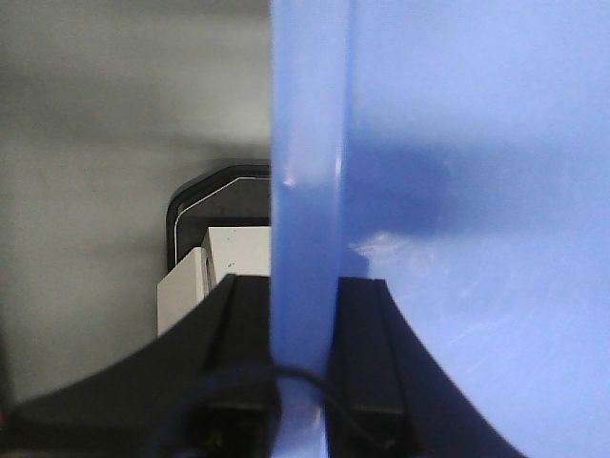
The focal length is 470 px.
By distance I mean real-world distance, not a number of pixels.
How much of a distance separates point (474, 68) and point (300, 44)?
0.081 m

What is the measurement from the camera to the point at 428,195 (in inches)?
5.93

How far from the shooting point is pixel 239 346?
87 millimetres

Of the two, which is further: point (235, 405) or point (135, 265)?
point (135, 265)

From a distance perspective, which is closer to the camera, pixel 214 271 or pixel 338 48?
pixel 338 48

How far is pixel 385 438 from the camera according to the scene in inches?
2.82

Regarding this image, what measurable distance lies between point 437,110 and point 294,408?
0.314 ft

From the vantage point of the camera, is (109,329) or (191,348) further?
(109,329)

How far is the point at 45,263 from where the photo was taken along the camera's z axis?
997 millimetres

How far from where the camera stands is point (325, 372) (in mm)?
89

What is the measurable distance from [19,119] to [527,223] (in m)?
1.145

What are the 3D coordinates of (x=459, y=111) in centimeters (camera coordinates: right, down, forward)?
(5.1, -3.0, 14.5)

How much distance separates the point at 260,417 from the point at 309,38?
63mm

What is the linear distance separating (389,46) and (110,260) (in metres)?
0.989

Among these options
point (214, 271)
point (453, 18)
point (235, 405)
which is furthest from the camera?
point (214, 271)

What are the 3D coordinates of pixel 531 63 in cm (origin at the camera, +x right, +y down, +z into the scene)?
(7.2, -4.4, 14.5)

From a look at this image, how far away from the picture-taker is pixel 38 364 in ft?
3.507

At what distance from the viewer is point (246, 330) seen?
0.299 feet

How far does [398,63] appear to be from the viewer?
0.139 metres

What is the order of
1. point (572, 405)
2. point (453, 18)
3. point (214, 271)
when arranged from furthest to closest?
point (214, 271) > point (572, 405) > point (453, 18)

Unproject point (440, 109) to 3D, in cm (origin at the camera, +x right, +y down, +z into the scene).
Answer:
(4.4, -3.0, 14.3)

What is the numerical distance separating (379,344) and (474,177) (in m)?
0.083

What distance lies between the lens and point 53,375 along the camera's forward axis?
1093 millimetres
